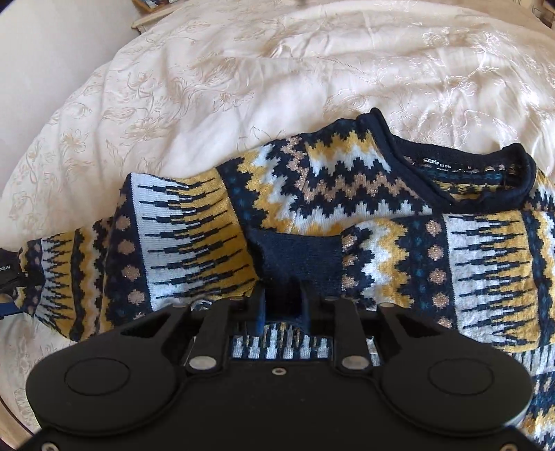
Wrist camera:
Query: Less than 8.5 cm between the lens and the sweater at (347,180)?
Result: Nope.
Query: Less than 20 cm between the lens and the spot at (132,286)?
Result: Yep.
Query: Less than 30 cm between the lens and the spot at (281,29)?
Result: Nope.
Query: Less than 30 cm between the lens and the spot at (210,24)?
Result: Nope.
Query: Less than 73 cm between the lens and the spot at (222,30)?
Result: Yep.
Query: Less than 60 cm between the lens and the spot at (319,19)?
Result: Yep.
